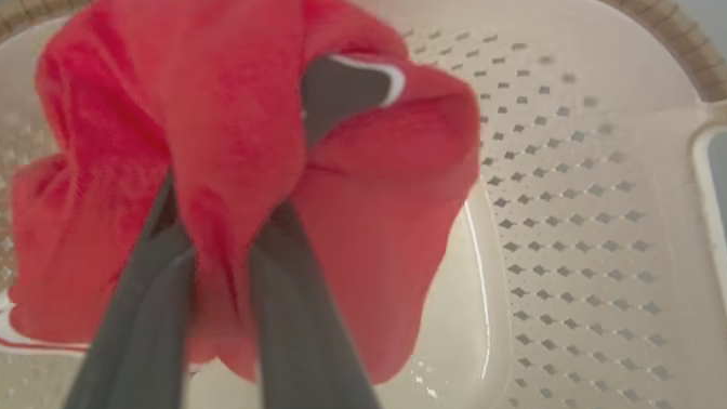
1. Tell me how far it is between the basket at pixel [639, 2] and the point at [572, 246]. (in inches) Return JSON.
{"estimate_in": 5.0}
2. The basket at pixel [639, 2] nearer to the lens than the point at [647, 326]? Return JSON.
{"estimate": true}
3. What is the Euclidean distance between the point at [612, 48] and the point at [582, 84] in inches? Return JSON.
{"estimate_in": 1.0}
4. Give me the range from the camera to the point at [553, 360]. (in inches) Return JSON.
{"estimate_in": 12.5}
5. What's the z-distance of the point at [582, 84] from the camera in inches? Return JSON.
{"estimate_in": 10.2}
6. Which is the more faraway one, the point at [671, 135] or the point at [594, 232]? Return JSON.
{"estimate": "point at [594, 232]"}
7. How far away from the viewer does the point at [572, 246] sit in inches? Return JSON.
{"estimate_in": 11.8}
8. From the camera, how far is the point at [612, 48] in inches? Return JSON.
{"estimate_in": 9.3}
